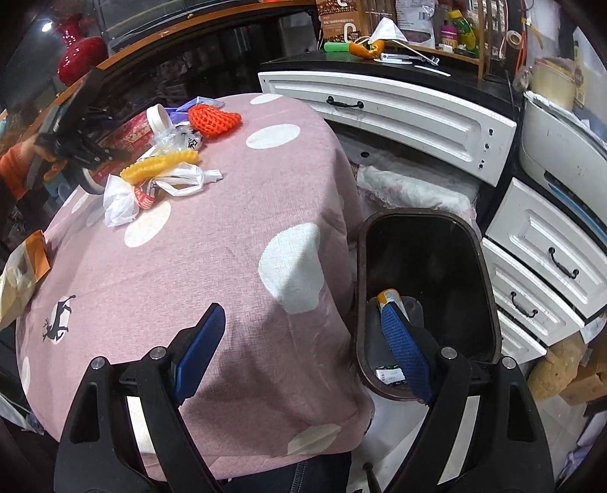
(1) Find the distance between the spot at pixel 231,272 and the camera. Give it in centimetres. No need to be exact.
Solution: 15
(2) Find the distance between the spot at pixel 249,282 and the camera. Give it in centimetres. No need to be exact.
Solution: 15
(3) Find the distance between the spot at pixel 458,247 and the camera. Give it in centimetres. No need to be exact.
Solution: 35
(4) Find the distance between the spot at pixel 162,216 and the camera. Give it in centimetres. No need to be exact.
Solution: 21
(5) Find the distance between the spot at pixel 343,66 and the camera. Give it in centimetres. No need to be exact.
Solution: 43
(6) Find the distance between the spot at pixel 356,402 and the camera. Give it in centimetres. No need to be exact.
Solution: 25
